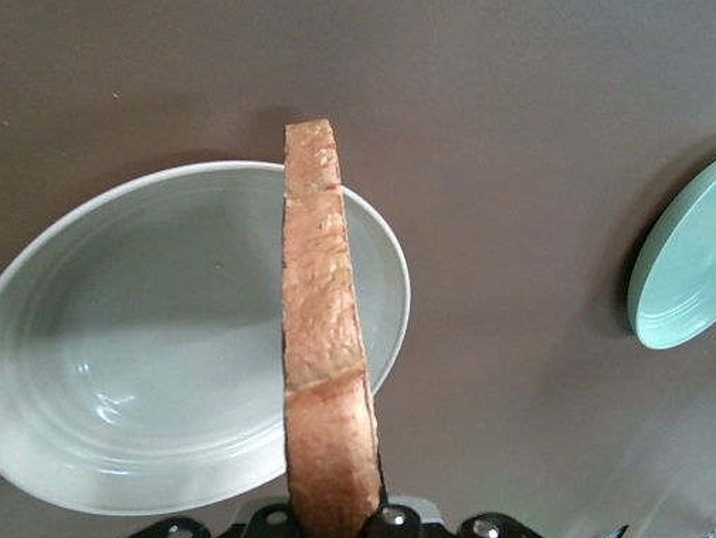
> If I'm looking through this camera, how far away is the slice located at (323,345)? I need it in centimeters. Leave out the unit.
12.2
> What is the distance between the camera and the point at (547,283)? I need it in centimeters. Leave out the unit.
39.7
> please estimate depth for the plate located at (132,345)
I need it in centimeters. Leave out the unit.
24.0
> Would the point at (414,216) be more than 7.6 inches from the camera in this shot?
Yes.
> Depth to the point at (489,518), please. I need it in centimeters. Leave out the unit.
11.3
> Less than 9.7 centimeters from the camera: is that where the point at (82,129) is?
No.
